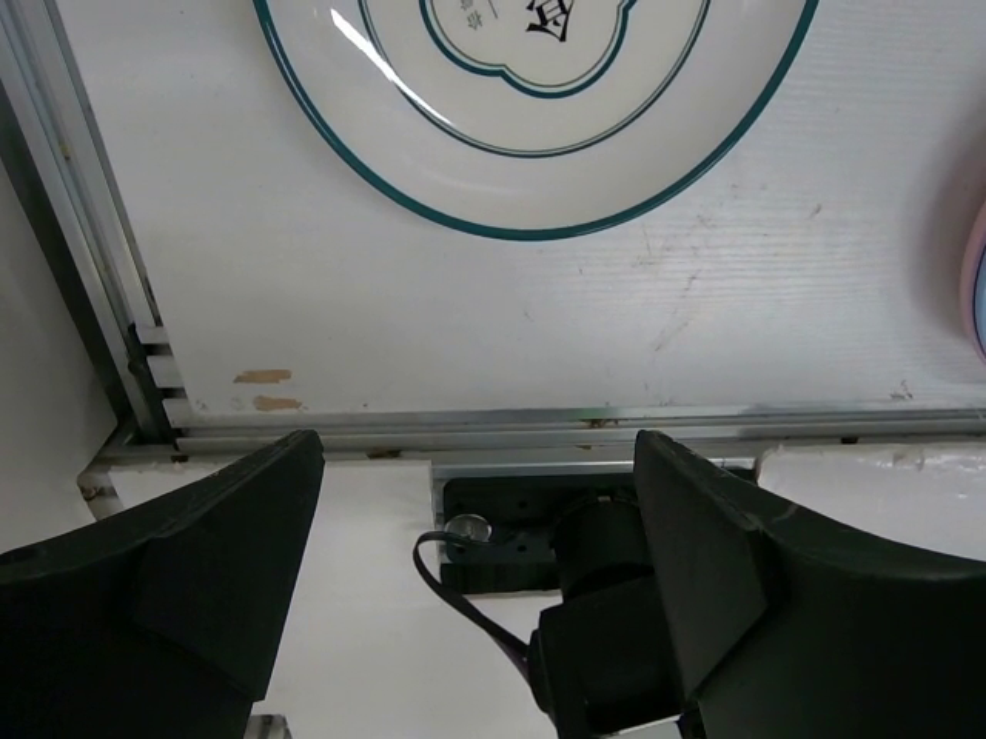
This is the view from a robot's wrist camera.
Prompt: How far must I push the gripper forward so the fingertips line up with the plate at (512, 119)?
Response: 154 millimeters.

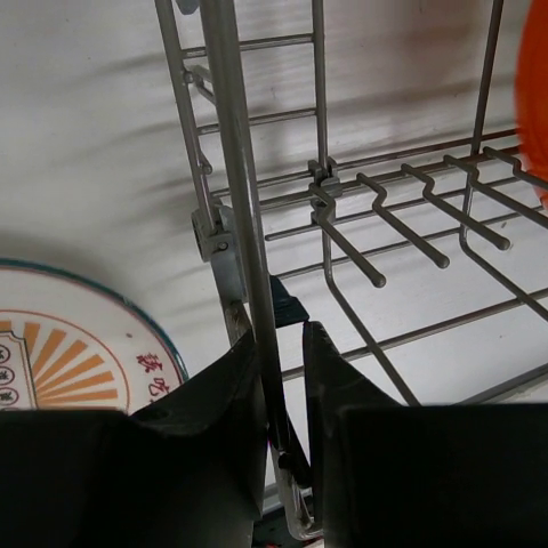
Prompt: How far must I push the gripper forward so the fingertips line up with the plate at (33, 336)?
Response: 43 millimeters.

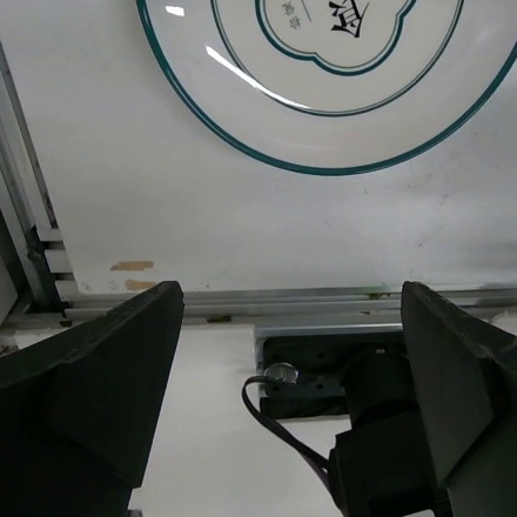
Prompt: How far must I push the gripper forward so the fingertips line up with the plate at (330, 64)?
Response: 155 millimeters.

